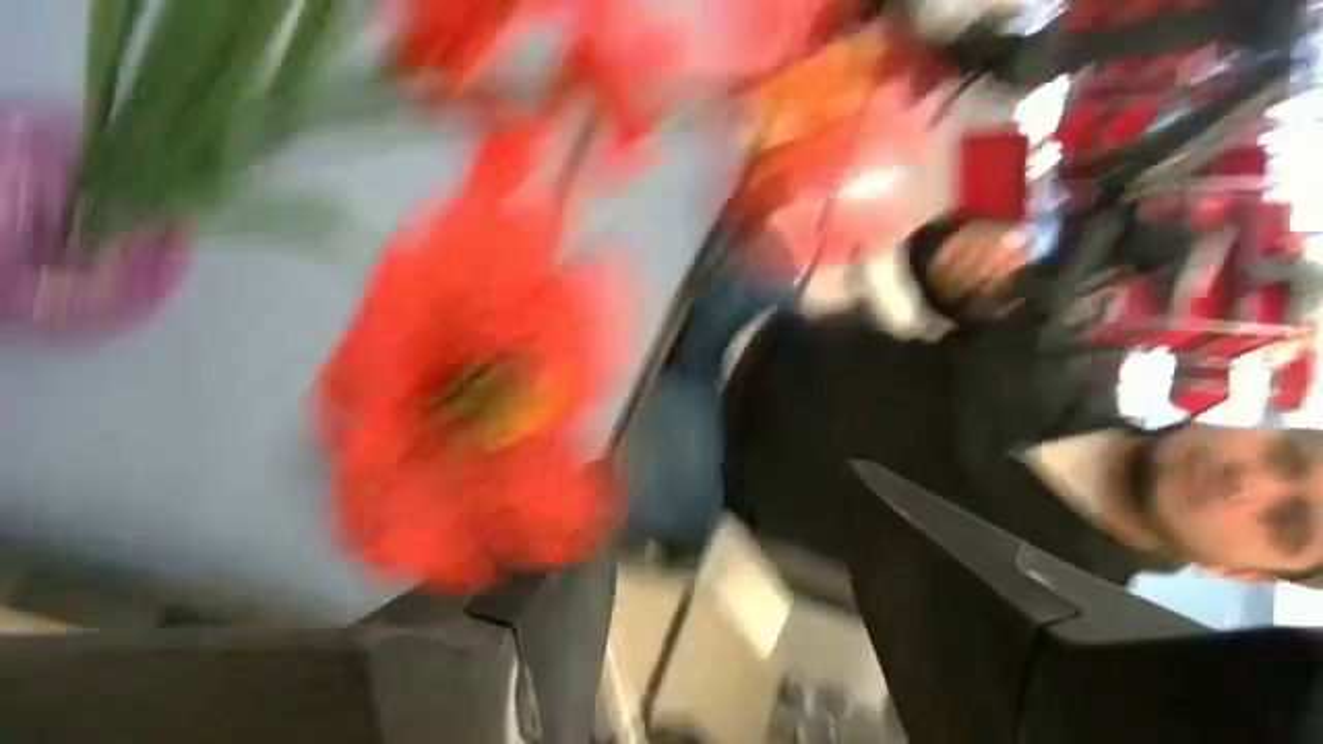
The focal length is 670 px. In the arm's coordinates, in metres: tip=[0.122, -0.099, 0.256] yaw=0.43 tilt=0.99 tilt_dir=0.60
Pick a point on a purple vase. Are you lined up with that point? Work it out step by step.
Purple vase: at (67, 296)
Where the gripper would land if lowered vertically: (121, 352)
Gap right in the image ≈ -0.013 m
Gap up in the image ≈ 0.022 m
Image right, in the arm's axes = (cos(yaw), sin(yaw)) = (cos(0.43), sin(0.43)) = (0.909, 0.417)
Image up, in the arm's axes = (-sin(yaw), cos(yaw)) = (-0.417, 0.909)
Move = gap right × image right + gap up × image up = -0.013 × (0.909, 0.417) + 0.022 × (-0.417, 0.909) = (-0.021, 0.015) m
Goal = tip + move = (0.122, -0.099) + (-0.021, 0.015) = (0.101, -0.084) m
Length of the move = √((-0.021)² + 0.015²) = 0.026 m
Lined up (within 0.02 m)? 0.026 ≥ 0.02, so no
